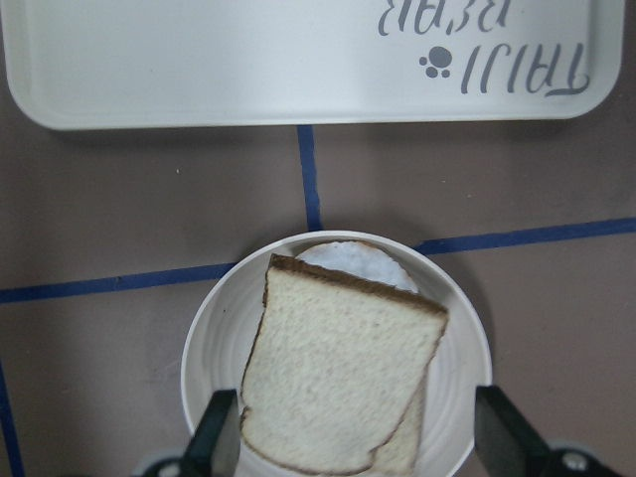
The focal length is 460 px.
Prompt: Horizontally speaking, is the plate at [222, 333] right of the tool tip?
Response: Nope

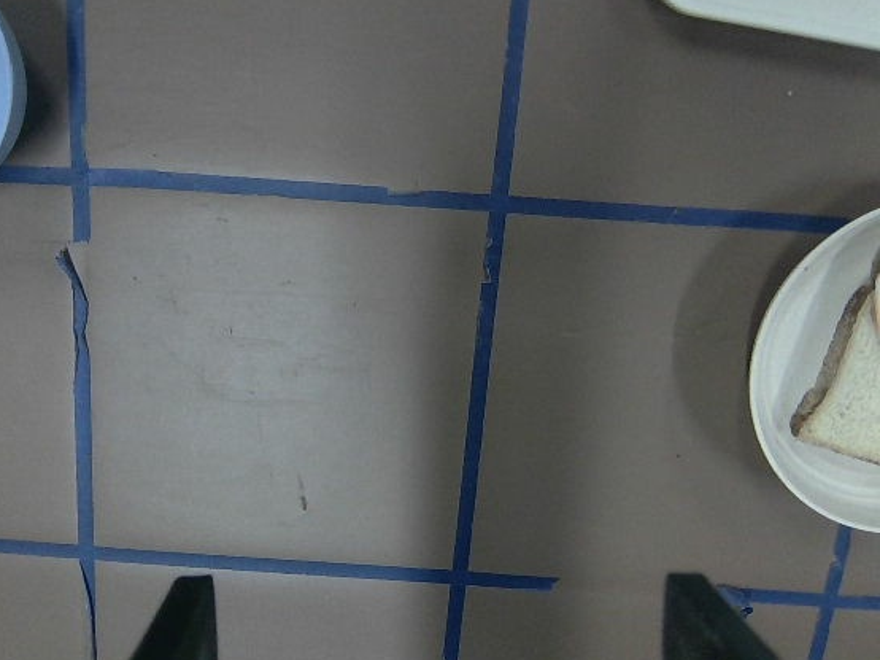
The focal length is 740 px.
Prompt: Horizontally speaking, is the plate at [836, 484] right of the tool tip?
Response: Yep

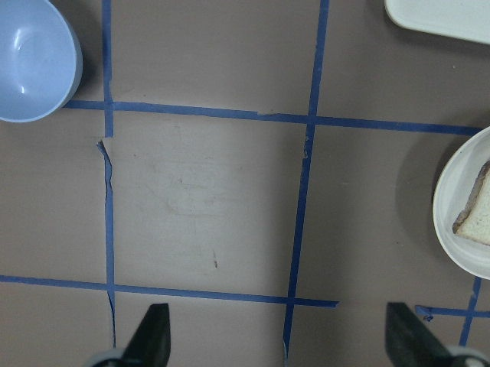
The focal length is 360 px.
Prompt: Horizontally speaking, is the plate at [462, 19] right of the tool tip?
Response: Yep

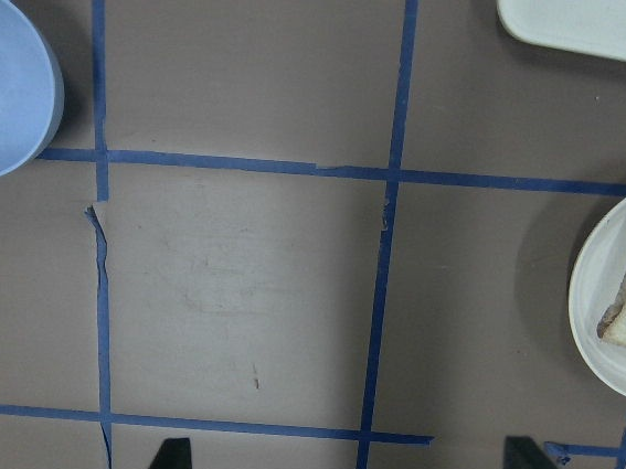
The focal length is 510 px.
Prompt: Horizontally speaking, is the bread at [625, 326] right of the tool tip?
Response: Yep

